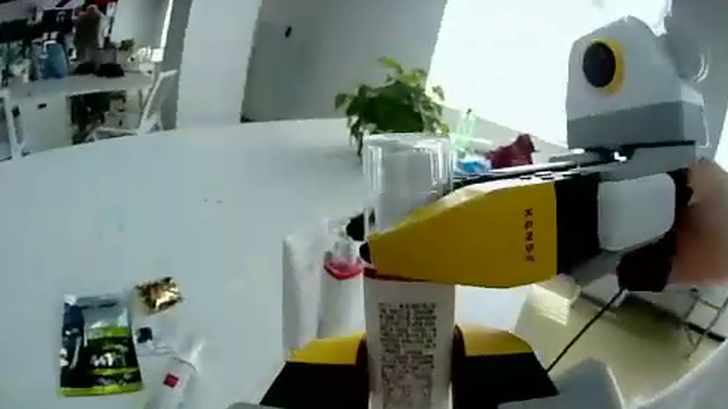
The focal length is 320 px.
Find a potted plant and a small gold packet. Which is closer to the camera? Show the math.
Potted plant: pixel (394, 108), depth ≈ 97.1 cm
Small gold packet: pixel (158, 294), depth ≈ 32.1 cm
Comparison: 32.1 < 97.1
Answer: small gold packet
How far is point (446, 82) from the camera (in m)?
2.455
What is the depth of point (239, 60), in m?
2.615
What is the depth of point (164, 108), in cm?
231.3
